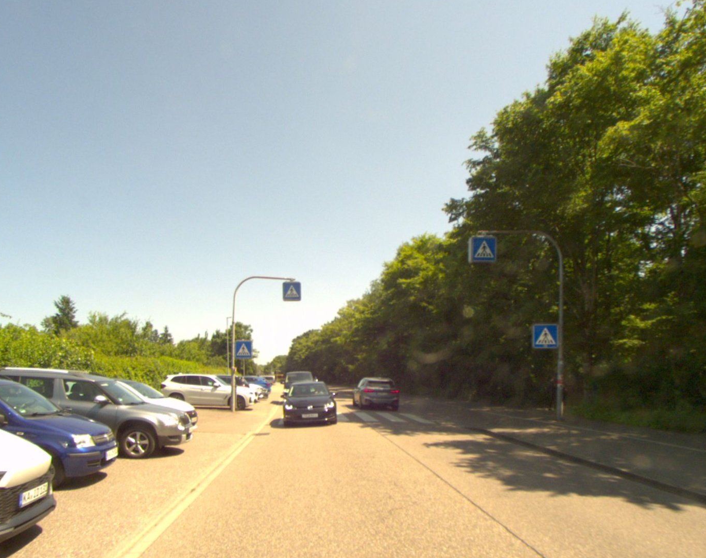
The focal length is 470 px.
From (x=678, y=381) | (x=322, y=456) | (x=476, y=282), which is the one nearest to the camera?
(x=322, y=456)

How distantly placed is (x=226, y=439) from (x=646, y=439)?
1091 centimetres

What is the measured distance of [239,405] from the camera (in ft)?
68.0

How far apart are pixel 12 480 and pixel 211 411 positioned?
17705 millimetres

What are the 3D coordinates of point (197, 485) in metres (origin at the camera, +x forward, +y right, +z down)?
(6.95, -2.55, 3.31)

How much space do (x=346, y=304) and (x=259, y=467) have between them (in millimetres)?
61630

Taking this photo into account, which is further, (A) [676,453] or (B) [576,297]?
(B) [576,297]

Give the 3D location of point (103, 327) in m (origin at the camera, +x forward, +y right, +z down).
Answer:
(28.00, -15.62, 2.91)

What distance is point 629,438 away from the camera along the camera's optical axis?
12179 millimetres

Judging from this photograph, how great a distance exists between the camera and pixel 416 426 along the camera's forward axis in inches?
641

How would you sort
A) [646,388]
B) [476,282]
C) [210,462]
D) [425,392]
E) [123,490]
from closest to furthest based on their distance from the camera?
1. [123,490]
2. [210,462]
3. [646,388]
4. [476,282]
5. [425,392]

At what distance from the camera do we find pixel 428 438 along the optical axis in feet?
42.9

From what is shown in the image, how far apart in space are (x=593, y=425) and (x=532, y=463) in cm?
692

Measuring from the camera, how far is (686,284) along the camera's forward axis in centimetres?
1433

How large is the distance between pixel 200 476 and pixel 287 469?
5.23ft

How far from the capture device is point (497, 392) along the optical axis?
25393 mm

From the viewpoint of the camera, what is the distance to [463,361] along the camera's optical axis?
29.3 m

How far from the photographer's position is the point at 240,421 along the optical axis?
55.5 ft

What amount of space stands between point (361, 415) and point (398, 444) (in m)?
8.94

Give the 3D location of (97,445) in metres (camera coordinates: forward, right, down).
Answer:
(6.28, -3.80, 2.41)

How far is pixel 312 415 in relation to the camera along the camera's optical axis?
13.9 m

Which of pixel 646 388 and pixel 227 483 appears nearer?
pixel 227 483

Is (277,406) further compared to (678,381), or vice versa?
(277,406)
